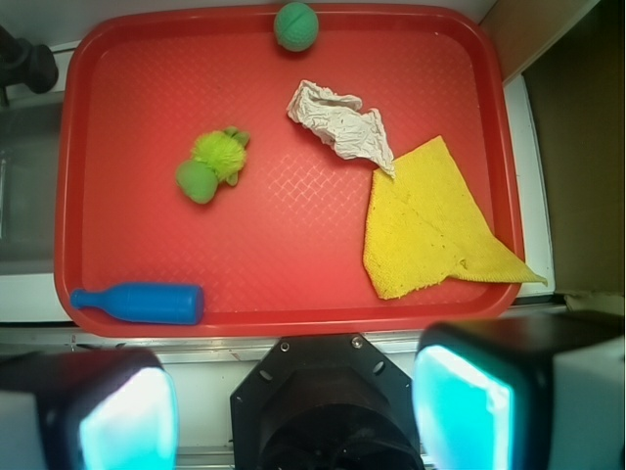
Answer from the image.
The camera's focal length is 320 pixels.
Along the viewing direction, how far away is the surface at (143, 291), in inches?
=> around 10.2 in
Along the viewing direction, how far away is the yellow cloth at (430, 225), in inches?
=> around 11.1 in
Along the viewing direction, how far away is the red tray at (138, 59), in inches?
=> around 12.2 in
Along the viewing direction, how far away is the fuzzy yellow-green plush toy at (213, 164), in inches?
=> around 10.6 in
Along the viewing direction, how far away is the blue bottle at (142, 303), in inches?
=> around 10.1 in
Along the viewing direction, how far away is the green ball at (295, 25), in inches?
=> around 11.2 in
